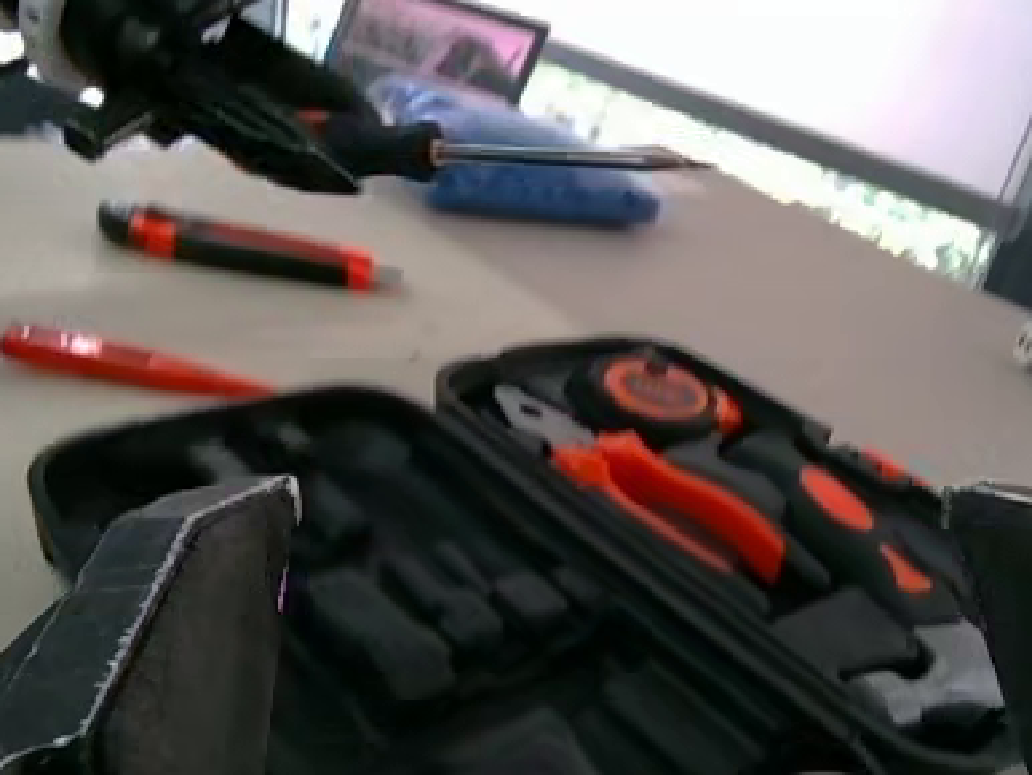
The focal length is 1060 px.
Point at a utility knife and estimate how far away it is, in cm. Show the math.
Pixel: (239, 247)
Edge pixels: (98, 219), (399, 282)
Span in pixels = √((399 - 98)² + (282 - 219)²) = 308 px
Physical span ≈ 15.4 cm
Depth = focal length · physical span / span in pixels = 1060 · 15.4 / 308 = 53.0 cm
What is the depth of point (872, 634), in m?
0.33
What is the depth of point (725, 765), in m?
0.28
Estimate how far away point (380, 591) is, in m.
0.30
